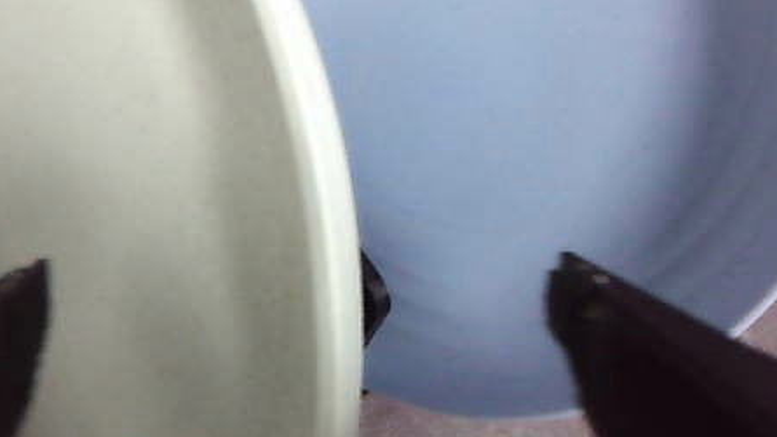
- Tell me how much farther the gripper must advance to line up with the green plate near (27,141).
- Approx. 4.4 centimeters.
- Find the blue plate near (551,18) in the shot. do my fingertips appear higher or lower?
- The fingertips are lower in the shot.
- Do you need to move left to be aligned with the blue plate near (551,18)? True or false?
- False.
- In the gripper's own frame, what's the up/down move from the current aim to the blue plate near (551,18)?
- I'd say 2.9 centimeters up.
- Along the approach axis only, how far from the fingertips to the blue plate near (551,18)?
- That'd be 7.1 centimeters.
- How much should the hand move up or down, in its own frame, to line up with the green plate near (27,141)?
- About 0.8 centimeters up.
